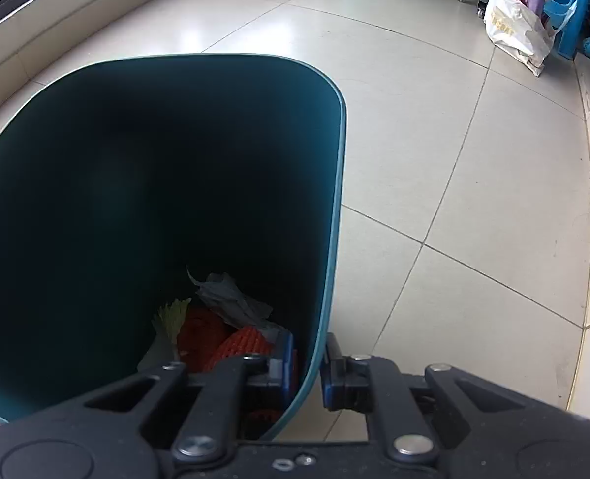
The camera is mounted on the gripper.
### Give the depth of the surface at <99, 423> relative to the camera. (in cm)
5.7 centimetres from the camera.

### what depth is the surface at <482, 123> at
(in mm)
The surface at <482, 123> sits about 621 millimetres away.

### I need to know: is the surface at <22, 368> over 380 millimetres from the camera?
No

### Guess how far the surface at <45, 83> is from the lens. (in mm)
The depth is 745 millimetres.

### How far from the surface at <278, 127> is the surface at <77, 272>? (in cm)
Approximately 20.2 centimetres.

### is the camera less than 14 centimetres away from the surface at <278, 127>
No

